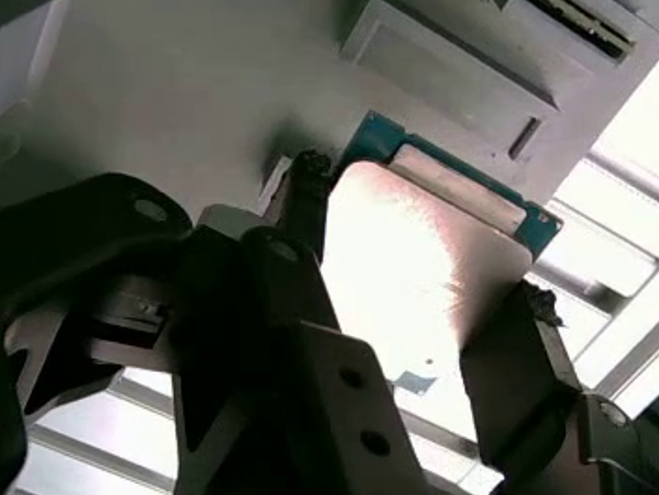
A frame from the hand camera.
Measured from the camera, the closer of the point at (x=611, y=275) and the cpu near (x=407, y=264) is the cpu near (x=407, y=264).
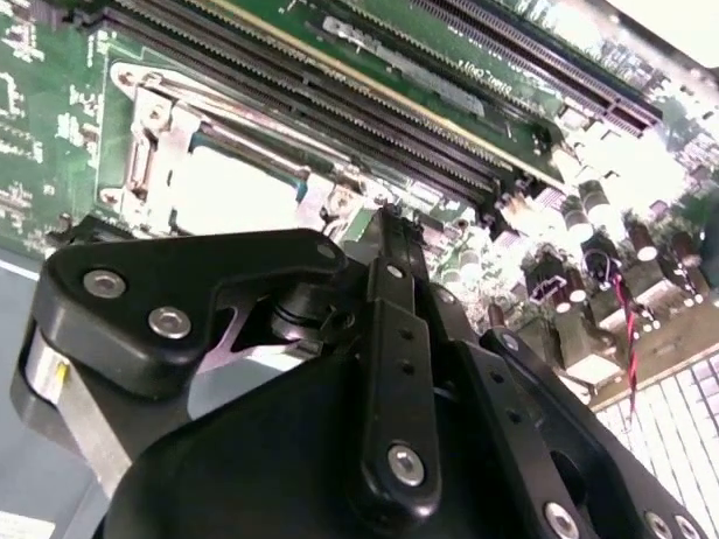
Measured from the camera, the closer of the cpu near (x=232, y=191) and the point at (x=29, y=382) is the point at (x=29, y=382).
